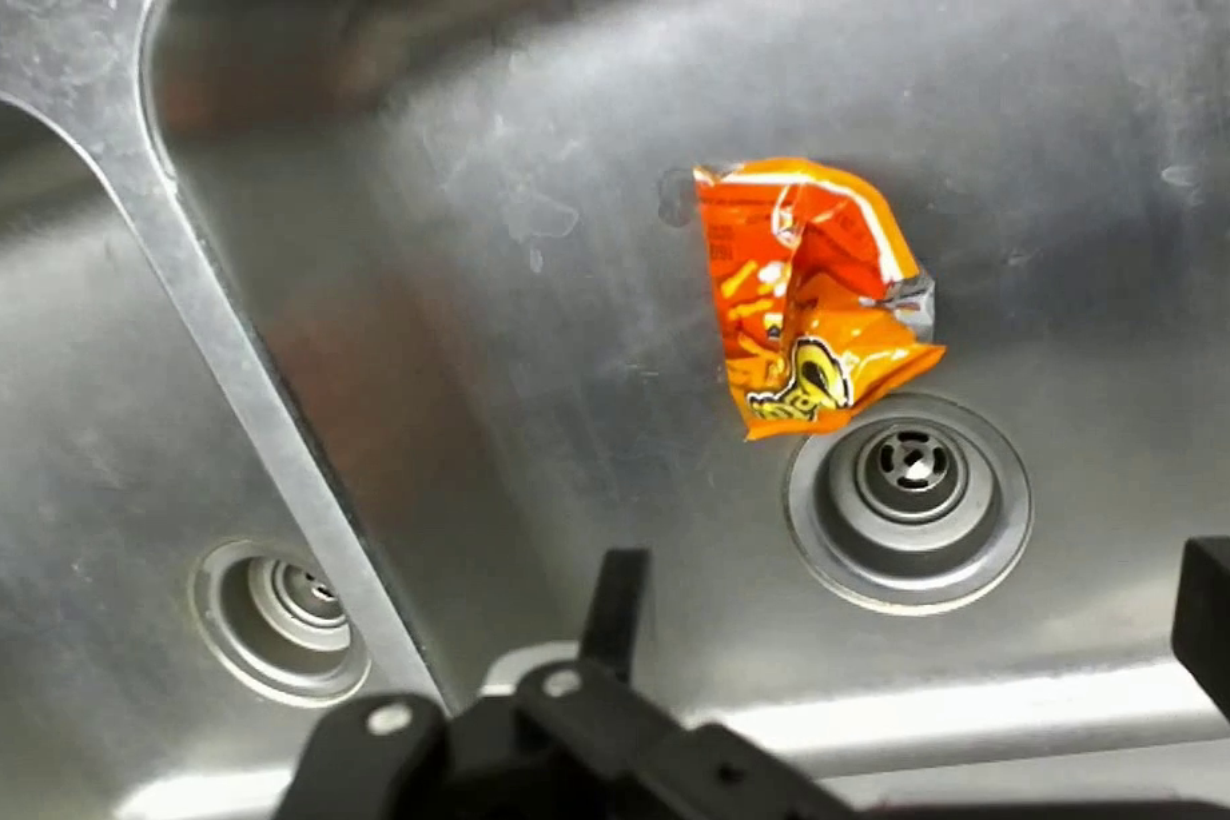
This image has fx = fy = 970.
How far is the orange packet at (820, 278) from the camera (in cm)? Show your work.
Actual span: about 10.3 cm
Opposite edges: (801, 159), (845, 424)
Span in pixels = sqrt((845 - 801)^2 + (424 - 159)^2) = 269 px
Depth = focal length * actual span / span in pixels = 970 * 10.3 / 269 = 37.1 cm
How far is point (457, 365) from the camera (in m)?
0.451
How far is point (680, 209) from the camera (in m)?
0.416
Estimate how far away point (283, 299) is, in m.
0.353
